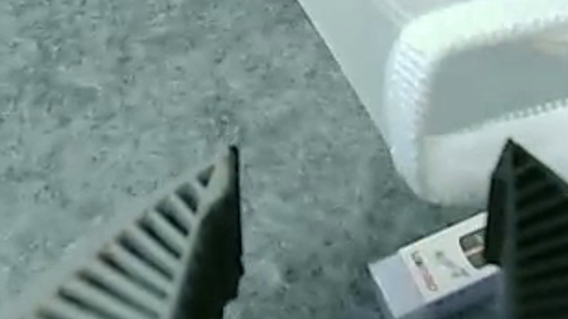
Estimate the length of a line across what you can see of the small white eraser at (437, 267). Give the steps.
Actual size ≈ 1.9 cm
Edge pixels: (424, 238), (456, 311)
Size in pixels = √((456 - 424)² + (311 - 238)²) = 80 px
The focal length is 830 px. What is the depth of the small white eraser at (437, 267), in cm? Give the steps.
Depth = focal length · actual size / size in pixels = 830 · 1.9 / 80 = 19.7 cm
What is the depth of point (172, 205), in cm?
11.2
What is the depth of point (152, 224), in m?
0.108
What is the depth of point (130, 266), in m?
0.100
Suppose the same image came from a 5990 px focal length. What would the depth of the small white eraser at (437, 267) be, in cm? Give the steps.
Depth = focal length · actual size / size in pixels = 5990 · 1.9 / 80 = 142.3 cm
